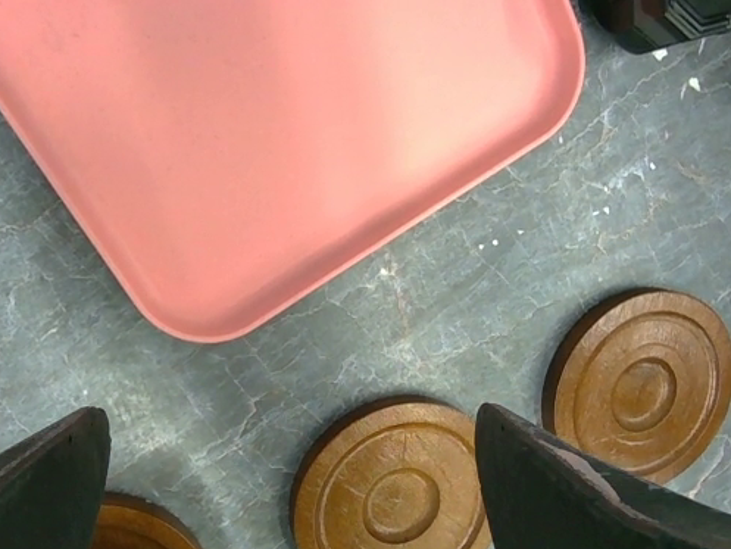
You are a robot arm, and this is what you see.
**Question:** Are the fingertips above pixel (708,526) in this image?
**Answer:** Yes.

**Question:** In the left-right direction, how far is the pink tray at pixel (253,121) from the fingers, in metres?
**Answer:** That's 0.015 metres left.

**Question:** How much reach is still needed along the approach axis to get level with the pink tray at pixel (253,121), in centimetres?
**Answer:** 15.2 centimetres ahead.

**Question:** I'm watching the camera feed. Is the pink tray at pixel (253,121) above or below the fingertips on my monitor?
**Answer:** The pink tray at pixel (253,121) appears above the fingertips in the photo.

